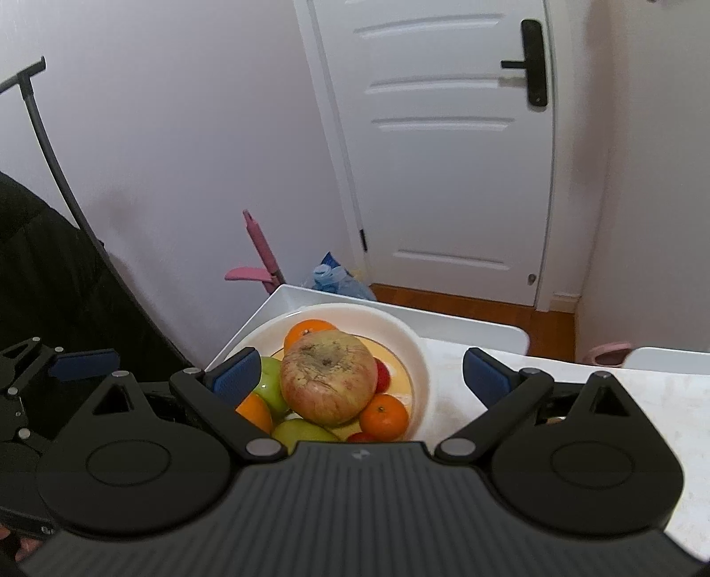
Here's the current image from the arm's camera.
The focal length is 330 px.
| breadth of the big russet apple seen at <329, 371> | 2.7 inches |
